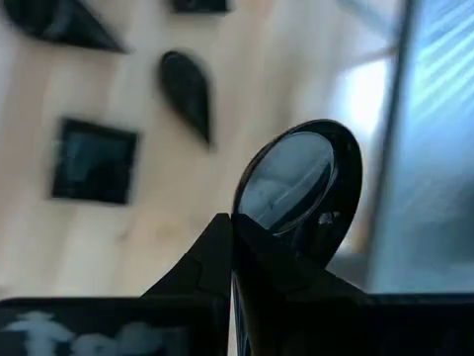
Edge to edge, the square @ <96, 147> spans 57 mm.
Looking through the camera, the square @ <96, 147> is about 249 mm away.
